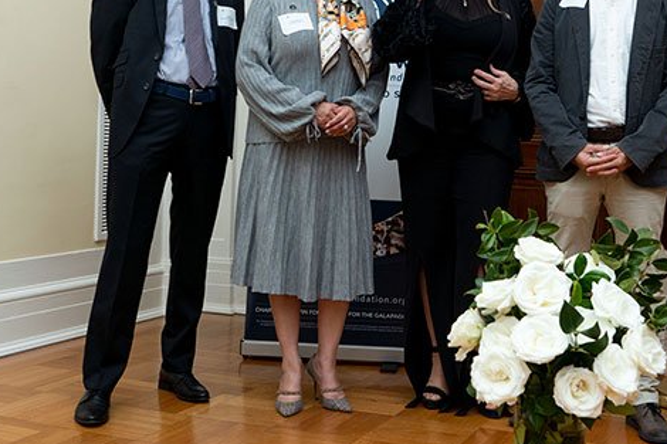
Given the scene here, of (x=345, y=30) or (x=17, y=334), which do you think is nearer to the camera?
(x=345, y=30)

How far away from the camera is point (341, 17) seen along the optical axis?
118 inches

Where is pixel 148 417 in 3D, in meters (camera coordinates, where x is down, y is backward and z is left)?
(0.56, -2.95, 0.53)

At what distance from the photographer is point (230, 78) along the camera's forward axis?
122 inches

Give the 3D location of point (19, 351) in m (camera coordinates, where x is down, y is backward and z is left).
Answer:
(0.47, -3.76, 1.15)

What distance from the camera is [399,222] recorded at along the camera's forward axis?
3.67 meters

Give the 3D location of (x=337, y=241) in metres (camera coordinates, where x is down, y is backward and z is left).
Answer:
(0.06, -2.99, -0.01)

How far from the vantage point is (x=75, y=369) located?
11.6ft

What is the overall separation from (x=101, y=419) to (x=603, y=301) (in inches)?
68.9

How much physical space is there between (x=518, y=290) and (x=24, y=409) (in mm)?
1945

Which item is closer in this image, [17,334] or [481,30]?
[481,30]

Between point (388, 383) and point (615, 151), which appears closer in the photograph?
point (615, 151)

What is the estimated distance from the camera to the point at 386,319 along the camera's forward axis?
3672mm

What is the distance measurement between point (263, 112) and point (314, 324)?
1.10m

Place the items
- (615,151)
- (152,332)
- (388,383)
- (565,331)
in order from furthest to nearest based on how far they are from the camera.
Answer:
1. (152,332)
2. (388,383)
3. (615,151)
4. (565,331)

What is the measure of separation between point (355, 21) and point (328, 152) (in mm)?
418

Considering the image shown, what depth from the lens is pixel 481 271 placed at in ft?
10.0

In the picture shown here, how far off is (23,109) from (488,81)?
182cm

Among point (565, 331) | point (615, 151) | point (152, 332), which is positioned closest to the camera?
point (565, 331)

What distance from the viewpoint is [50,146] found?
153 inches

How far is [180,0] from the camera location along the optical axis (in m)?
3.00

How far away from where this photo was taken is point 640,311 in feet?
5.29

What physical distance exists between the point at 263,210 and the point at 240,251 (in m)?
0.15
